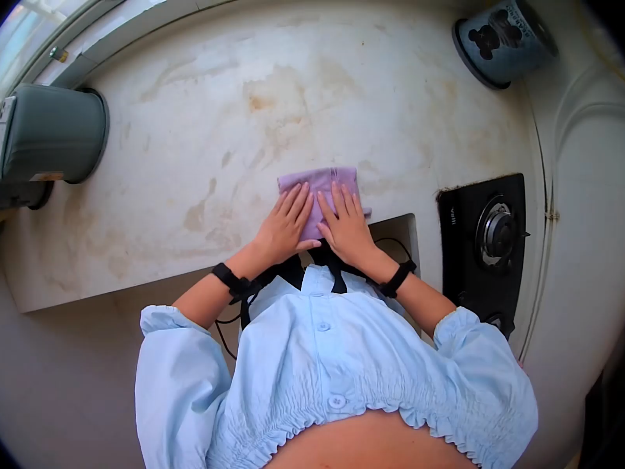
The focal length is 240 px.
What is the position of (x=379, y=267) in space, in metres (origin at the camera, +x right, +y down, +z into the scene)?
(0.118, 0.058, 0.413)

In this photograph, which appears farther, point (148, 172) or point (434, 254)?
point (434, 254)

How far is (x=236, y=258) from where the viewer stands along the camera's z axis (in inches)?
14.54

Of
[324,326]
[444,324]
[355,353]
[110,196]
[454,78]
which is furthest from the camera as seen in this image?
[454,78]

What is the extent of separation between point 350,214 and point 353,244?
6.2cm

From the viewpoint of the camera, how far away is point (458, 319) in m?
0.300

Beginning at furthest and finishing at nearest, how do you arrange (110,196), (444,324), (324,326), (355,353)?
(110,196) → (444,324) → (324,326) → (355,353)

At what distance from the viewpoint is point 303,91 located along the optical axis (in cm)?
43.4

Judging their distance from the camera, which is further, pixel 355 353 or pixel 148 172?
pixel 148 172

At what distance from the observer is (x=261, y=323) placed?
301mm

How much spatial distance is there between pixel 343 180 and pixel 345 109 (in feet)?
0.513

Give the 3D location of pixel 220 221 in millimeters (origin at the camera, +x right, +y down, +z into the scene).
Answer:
(-185, -25, 462)

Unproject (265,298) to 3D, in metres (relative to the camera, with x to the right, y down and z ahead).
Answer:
(-0.096, 0.130, 0.474)

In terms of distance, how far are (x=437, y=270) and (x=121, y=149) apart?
819mm

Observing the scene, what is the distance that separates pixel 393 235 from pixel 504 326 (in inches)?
24.70

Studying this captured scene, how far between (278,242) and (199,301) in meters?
0.165

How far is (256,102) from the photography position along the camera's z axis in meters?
0.425

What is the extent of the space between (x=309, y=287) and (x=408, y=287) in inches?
6.77

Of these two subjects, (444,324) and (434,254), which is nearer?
(444,324)

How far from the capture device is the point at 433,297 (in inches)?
14.35

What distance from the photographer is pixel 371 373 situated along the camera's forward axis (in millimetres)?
200

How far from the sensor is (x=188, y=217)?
0.450 metres

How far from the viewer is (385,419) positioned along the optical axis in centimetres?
15.2
